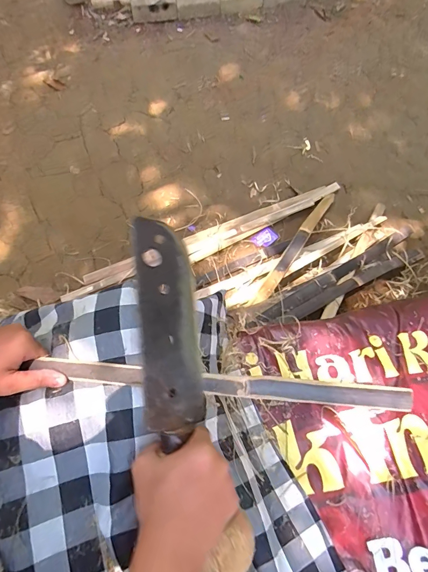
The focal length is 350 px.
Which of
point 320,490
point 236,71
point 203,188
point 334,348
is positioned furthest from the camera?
point 236,71

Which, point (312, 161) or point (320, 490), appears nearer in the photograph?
point (320, 490)

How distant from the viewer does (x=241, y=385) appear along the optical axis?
380mm

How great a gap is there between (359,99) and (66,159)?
120.3cm

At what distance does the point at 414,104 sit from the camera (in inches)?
55.55

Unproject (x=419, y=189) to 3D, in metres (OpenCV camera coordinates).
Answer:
(0.738, -0.345, 1.261)

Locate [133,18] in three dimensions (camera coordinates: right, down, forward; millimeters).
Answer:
(-370, -1225, 1608)

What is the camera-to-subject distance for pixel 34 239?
1.19m

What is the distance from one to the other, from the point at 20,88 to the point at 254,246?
1245mm

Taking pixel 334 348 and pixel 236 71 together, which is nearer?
pixel 334 348

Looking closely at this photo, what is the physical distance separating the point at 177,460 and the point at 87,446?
0.367ft

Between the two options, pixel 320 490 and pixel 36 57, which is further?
pixel 36 57

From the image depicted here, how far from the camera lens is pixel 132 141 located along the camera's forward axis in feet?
4.52

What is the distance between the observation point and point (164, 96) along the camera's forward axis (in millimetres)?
1429

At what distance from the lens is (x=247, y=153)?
1355mm

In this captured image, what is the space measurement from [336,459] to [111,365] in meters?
0.36

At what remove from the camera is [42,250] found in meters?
1.17

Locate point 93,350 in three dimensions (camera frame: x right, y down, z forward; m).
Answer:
(-0.131, 0.070, 0.384)

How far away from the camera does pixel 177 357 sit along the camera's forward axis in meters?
0.36

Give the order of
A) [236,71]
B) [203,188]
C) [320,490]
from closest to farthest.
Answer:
[320,490] < [203,188] < [236,71]

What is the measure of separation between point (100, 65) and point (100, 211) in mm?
720

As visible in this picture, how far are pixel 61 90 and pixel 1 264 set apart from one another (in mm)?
843

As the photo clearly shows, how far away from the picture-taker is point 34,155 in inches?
54.01
